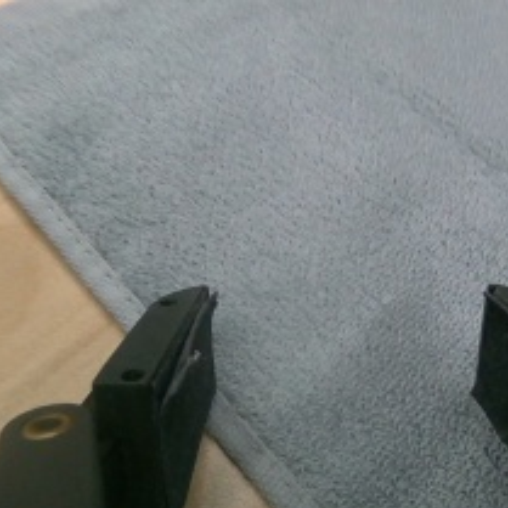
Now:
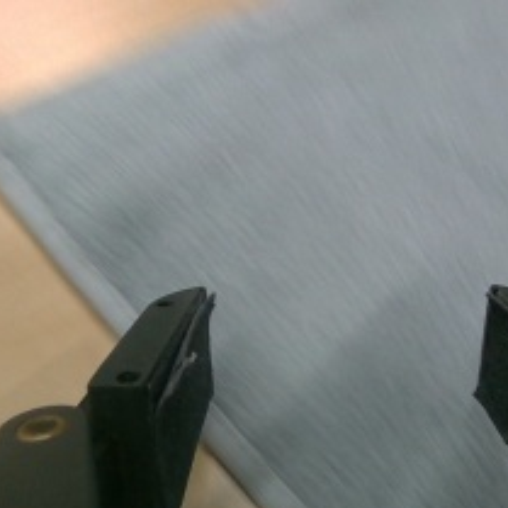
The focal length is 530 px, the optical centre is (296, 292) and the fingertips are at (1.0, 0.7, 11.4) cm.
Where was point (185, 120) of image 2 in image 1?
[134, 50]
